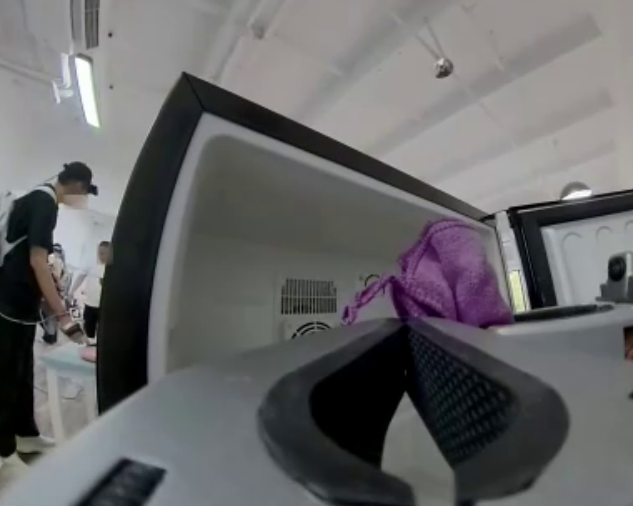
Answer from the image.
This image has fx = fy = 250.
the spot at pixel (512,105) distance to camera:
2.27 m
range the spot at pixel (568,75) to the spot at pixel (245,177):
3.97 m
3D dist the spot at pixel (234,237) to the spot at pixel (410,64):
2.99 m
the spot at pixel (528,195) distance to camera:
3.55 m
